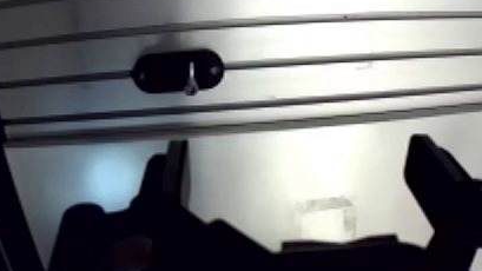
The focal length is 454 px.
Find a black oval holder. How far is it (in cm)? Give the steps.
Pixel: (179, 71)
Edge pixels: (131, 76), (224, 69)
Size in the image = sqrt((224 - 131)**2 + (76 - 69)**2) = 93 px
Physical size ~ 10.6 cm
Distance = focal length * physical size / size in the image = 454 * 10.6 / 93 = 51.7 cm
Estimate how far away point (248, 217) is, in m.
0.595
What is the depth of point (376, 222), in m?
0.606
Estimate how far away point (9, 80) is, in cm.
52.2
